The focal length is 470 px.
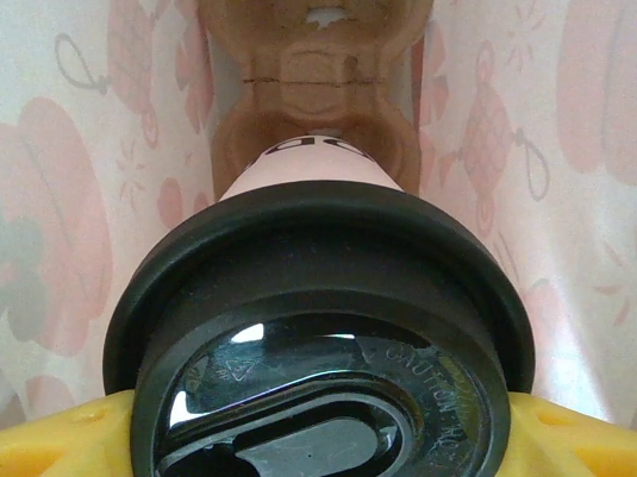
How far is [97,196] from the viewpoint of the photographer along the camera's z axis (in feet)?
0.40

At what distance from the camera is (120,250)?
136 millimetres

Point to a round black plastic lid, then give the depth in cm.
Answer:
(318, 341), 7.3 cm

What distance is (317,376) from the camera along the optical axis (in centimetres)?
7.5

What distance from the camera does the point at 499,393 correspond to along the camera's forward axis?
0.08 meters

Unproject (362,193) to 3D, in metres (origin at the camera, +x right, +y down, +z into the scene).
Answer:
(0.008, -0.008, 0.080)

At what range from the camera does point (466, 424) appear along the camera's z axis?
8.1cm

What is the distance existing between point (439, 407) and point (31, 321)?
0.262 ft

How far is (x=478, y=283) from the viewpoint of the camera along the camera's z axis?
85 mm

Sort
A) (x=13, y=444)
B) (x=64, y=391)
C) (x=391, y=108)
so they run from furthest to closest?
(x=391, y=108), (x=64, y=391), (x=13, y=444)

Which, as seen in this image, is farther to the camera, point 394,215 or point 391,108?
point 391,108

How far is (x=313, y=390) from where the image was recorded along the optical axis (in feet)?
0.25

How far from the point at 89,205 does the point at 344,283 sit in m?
0.08

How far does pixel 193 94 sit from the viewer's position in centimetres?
21.6

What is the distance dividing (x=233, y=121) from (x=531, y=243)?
0.17 meters

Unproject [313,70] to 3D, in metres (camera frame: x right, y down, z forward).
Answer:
(-0.002, -0.086, 0.239)

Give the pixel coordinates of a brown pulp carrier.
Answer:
(312,80)

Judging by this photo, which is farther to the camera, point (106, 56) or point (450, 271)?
point (106, 56)
